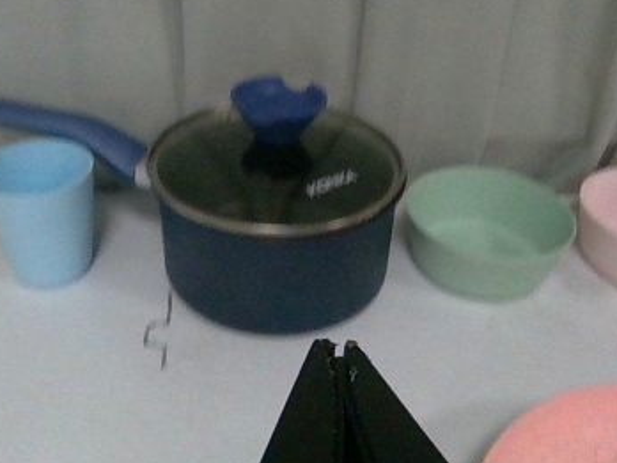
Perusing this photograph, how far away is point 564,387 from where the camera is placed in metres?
0.446

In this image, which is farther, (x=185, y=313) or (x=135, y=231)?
(x=135, y=231)

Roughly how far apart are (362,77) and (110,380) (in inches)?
10.76

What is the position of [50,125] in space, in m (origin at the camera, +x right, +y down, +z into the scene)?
(-0.184, -0.076, 0.490)

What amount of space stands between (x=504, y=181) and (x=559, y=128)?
2.57 inches

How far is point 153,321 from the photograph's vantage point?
466 millimetres

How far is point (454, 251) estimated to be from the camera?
48.2cm

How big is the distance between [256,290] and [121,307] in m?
0.105

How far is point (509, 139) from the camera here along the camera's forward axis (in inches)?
22.72

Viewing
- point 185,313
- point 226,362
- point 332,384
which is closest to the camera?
point 332,384

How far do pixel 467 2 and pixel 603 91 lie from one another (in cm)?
13.9

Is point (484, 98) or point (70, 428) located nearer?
point (70, 428)

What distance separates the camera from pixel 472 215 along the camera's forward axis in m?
0.570

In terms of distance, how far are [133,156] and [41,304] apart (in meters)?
0.119

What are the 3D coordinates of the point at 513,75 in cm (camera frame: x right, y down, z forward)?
(15.3, -11.7, 53.6)

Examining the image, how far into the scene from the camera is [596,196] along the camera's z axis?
57.4 cm

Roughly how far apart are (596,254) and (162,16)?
35.8 cm

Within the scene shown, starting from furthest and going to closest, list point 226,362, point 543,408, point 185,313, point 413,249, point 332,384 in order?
point 413,249
point 185,313
point 226,362
point 543,408
point 332,384

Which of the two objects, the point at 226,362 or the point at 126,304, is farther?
the point at 126,304

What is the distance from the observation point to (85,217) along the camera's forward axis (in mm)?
475

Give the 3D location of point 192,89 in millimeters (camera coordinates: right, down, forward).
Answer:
(-85, -104, 511)

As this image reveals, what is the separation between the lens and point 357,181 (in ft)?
1.450

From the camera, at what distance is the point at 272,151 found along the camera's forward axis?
461 millimetres
